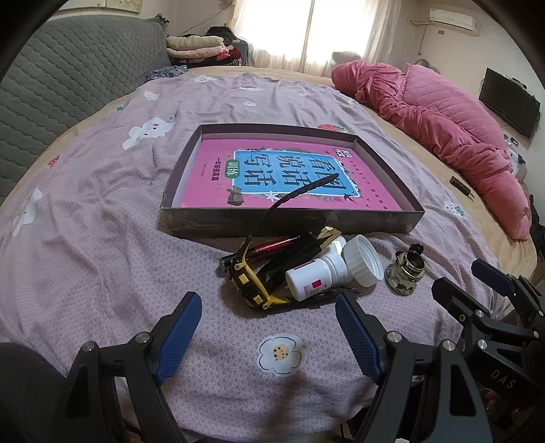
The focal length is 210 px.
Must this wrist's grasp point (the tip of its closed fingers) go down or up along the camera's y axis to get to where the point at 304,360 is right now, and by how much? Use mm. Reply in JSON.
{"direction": "down", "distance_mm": 57}

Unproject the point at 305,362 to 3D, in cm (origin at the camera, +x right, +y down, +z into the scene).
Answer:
(2.7, 9.3, 13.6)

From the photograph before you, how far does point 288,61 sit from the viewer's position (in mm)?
2000

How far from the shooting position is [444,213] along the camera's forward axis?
0.290 m

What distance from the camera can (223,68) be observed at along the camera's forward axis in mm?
1144

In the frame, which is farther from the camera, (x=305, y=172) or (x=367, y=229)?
(x=305, y=172)

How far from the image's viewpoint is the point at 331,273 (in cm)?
16.1

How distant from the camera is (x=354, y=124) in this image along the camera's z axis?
52.1 cm

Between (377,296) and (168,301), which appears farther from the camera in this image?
(377,296)

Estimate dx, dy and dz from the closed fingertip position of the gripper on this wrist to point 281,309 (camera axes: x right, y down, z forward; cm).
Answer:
(0.9, 2.3, 3.2)

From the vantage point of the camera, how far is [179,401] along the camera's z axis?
107 millimetres

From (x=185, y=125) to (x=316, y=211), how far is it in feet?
1.191

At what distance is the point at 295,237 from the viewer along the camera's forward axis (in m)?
0.193

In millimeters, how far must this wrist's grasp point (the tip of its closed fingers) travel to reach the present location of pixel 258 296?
21

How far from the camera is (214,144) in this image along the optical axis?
0.321 metres

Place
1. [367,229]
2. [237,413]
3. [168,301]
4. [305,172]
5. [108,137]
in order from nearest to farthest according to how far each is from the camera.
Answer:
[237,413]
[168,301]
[367,229]
[305,172]
[108,137]

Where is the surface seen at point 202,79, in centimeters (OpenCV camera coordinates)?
(-29.8, -70.2, 68.9)

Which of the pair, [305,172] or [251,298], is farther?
[305,172]

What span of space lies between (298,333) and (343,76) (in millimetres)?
1238

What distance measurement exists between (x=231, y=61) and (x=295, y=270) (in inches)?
81.95

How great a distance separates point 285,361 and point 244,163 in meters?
0.256

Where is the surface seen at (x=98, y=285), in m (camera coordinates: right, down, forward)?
(-0.166, 0.045, 0.147)

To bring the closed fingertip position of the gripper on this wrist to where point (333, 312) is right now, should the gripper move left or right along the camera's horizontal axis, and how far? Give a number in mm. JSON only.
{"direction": "right", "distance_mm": 54}

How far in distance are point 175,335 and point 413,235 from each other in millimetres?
287

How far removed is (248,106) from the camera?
1.581ft

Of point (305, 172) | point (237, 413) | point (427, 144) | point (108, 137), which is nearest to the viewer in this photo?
point (237, 413)

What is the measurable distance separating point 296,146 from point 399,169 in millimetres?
236
